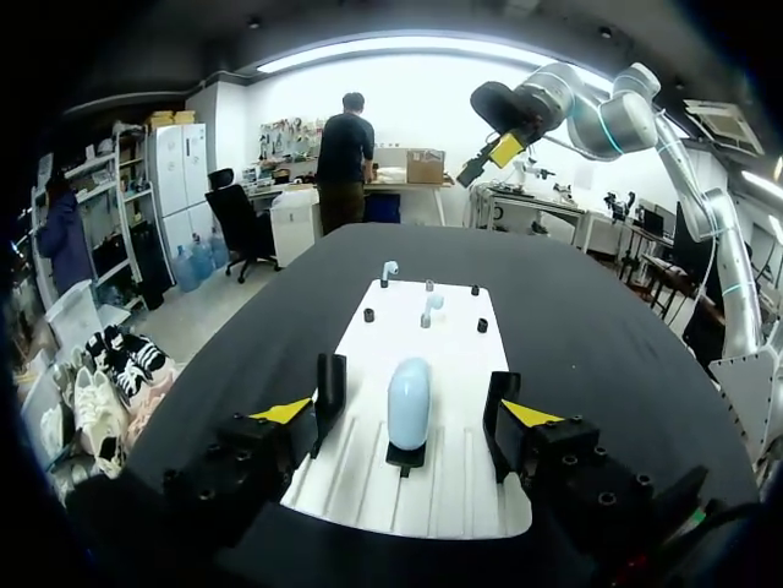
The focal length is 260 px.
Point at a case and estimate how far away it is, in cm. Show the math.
Location: (410, 402)
Opposite edges: (387, 403), (430, 403)
Apparent span = 430 - 387 = 43 px
Physical span ≈ 2.2 cm
Distance = focal length * physical span / apparent span = 260 * 2.2 / 43 = 13.3 cm
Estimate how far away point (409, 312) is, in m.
0.290
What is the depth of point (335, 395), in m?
0.165
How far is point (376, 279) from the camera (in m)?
0.381
